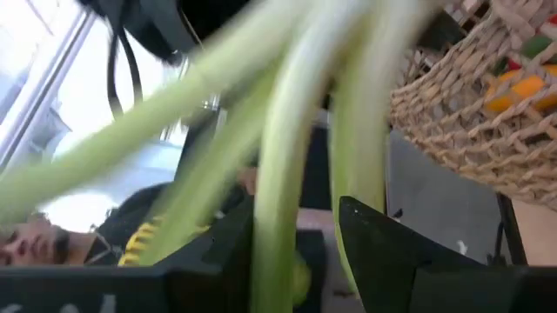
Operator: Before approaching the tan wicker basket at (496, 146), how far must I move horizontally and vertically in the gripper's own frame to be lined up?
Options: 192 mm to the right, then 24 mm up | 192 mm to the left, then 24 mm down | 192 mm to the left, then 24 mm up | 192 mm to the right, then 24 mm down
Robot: 192 mm to the right, then 24 mm down
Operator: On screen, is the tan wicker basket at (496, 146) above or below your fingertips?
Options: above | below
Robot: above
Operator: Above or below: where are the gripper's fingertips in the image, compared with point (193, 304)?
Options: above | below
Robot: above
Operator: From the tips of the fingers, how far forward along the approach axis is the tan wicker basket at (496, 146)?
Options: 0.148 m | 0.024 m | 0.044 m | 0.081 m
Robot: 0.148 m
